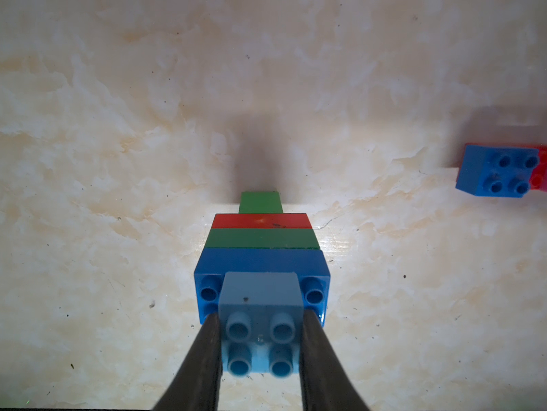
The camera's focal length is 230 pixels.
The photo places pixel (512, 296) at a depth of 25.5 centimeters.
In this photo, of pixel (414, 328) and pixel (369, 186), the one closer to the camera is pixel (369, 186).
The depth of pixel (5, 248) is 19.3 centimeters.
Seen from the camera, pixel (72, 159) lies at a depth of 17.5 centimeters.
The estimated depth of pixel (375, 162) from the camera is 19.9 centimeters.
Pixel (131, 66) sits 16.0 centimeters from the camera.
